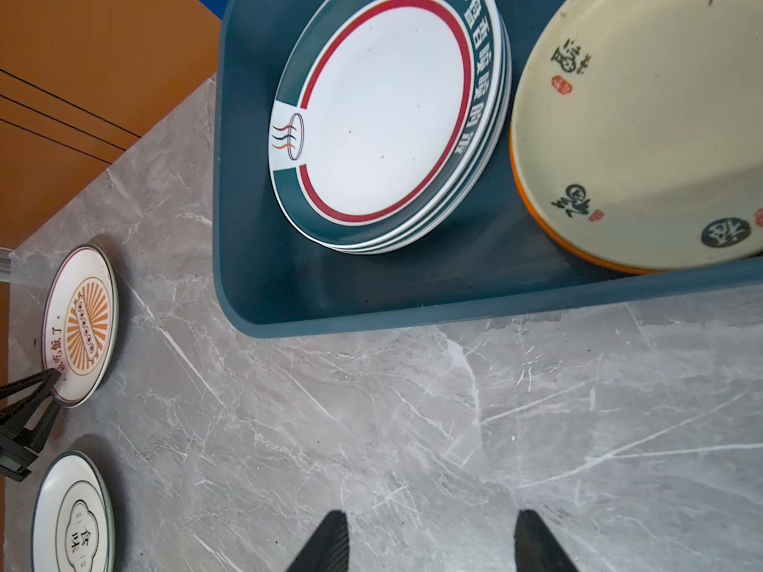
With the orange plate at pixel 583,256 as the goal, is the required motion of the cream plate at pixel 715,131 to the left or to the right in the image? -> Left.
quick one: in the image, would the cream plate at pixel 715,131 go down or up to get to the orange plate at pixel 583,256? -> Down.
